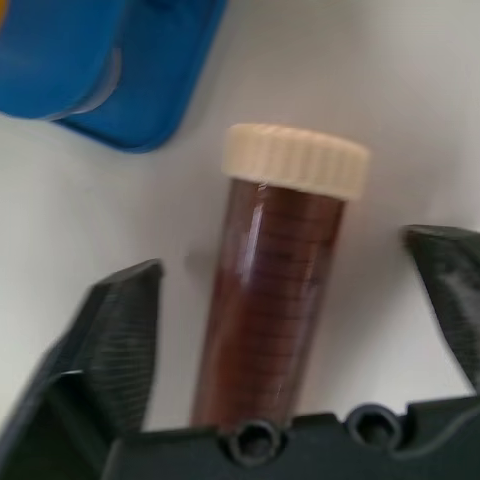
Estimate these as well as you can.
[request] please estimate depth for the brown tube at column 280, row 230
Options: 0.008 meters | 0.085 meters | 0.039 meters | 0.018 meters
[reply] 0.085 meters
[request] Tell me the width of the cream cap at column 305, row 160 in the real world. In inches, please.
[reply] 0.5 inches
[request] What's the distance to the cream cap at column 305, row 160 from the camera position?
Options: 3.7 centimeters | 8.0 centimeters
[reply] 8.0 centimeters
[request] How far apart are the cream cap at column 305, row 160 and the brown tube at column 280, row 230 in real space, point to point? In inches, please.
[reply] 0.6 inches
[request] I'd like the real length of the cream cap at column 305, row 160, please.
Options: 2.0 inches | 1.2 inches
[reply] 1.2 inches
